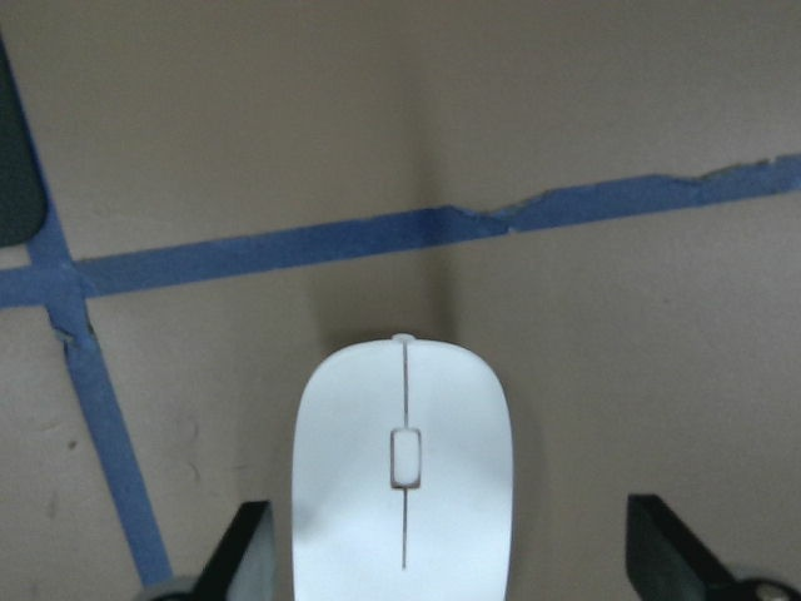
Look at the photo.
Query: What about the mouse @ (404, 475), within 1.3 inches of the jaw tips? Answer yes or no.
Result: Yes
